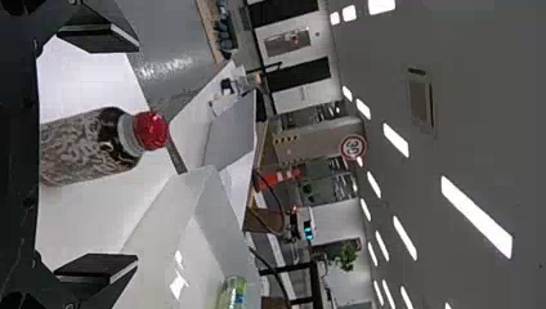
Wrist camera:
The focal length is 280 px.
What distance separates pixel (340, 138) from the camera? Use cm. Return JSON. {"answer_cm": 779}
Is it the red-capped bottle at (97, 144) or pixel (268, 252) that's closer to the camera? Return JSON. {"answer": "red-capped bottle at (97, 144)"}
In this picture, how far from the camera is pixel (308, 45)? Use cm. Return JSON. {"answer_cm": 905}
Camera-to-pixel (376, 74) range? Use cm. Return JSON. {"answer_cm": 551}
